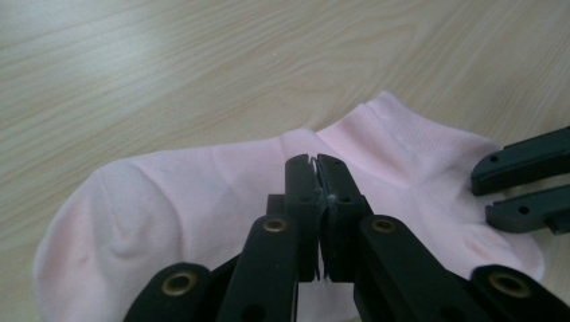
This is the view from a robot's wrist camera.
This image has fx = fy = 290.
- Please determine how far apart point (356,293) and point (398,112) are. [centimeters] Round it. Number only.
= 9
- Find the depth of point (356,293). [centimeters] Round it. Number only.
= 7
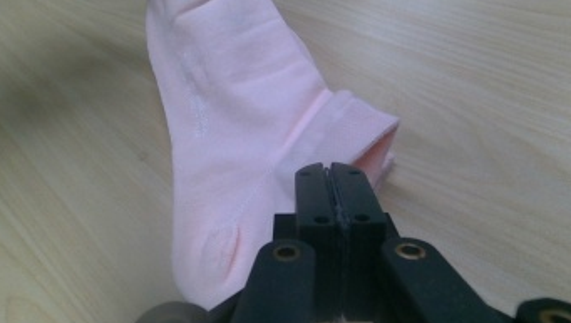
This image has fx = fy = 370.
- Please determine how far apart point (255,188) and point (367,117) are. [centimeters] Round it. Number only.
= 6
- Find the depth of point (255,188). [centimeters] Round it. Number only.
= 16
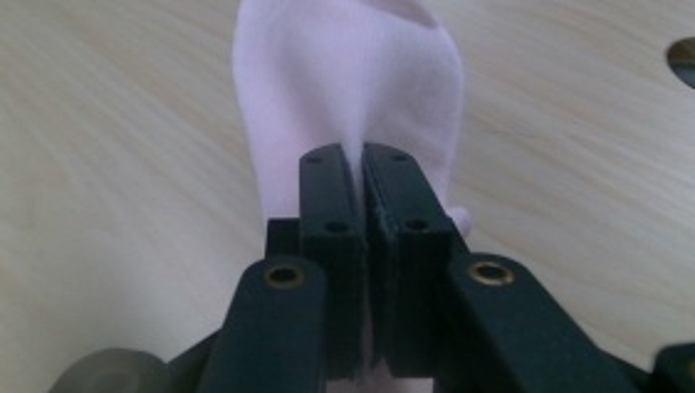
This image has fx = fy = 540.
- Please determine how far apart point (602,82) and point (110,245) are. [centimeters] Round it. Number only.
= 24
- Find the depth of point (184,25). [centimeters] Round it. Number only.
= 29
